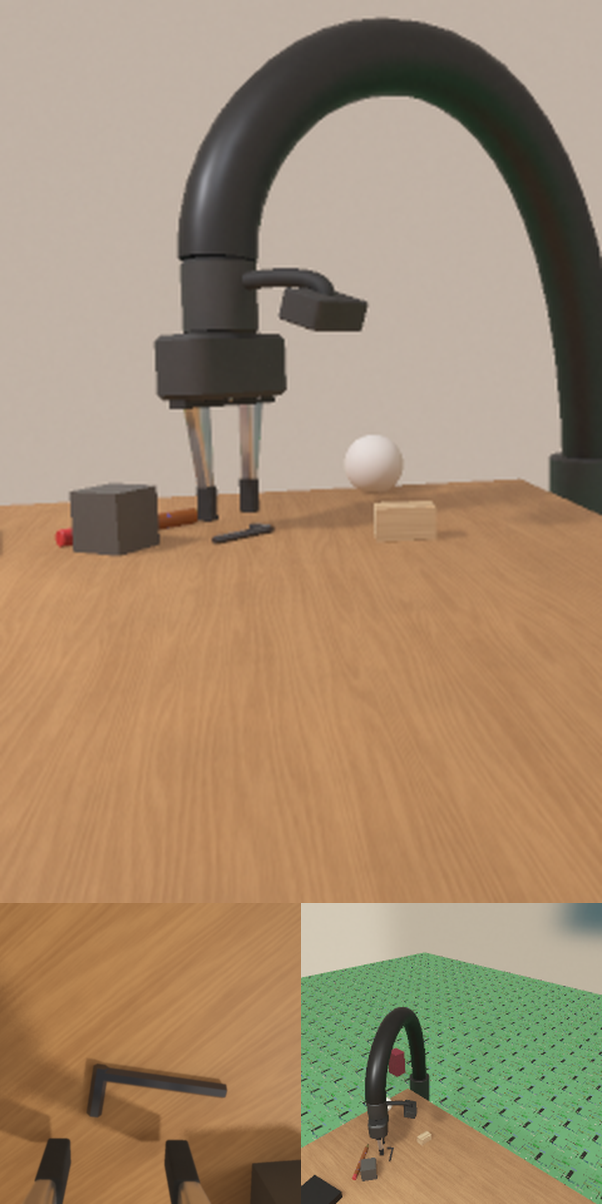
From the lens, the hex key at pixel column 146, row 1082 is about 0.163 meters away.
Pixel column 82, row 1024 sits 0.158 meters from the camera.
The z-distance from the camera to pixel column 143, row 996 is 0.157 meters.
